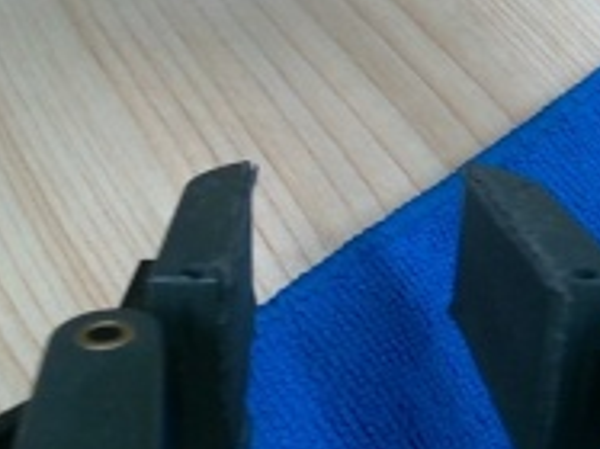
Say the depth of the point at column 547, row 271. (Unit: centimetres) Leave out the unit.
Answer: 7.4
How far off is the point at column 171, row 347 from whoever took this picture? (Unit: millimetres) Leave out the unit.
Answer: 74
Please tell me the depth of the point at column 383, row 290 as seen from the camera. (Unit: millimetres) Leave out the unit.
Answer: 142
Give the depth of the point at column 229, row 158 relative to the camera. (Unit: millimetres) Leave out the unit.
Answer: 159
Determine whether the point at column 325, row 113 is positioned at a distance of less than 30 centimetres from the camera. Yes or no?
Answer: yes
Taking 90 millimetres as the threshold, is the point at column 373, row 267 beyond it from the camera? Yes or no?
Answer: yes
